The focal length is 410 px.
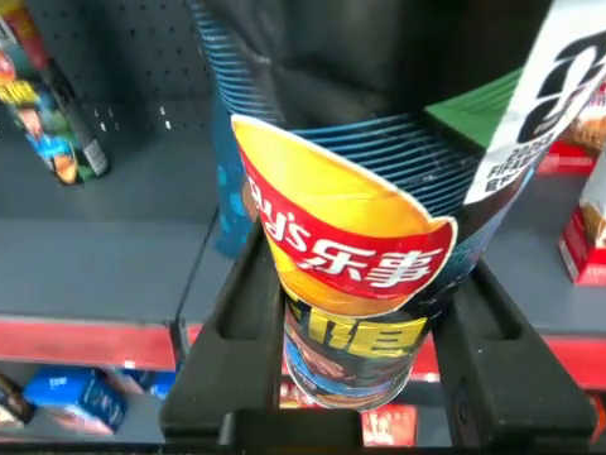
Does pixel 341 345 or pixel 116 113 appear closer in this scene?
pixel 341 345

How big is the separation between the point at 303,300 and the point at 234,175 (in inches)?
9.34

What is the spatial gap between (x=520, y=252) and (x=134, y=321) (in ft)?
1.109

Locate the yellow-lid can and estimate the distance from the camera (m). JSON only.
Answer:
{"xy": [25, 87], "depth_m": 0.429}

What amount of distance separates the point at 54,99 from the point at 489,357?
0.495m

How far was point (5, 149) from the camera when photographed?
1.857ft

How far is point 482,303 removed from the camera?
0.299ft

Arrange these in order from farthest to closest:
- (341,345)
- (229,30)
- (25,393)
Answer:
(25,393), (341,345), (229,30)

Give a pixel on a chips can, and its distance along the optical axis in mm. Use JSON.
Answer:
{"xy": [352, 240], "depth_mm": 64}

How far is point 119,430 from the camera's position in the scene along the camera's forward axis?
0.717 m

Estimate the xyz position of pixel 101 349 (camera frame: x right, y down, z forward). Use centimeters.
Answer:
(-17.9, 10.9, 38.1)

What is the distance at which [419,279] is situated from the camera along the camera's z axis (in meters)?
0.073

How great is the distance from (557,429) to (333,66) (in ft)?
0.217

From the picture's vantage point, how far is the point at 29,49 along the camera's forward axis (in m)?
0.413

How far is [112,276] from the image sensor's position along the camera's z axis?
0.397m

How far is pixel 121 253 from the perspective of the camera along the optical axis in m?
0.413

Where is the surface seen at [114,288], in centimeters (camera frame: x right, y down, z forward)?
(-17.0, 5.6, 38.7)

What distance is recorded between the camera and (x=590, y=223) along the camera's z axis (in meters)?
0.293

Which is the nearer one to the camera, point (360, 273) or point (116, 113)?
point (360, 273)
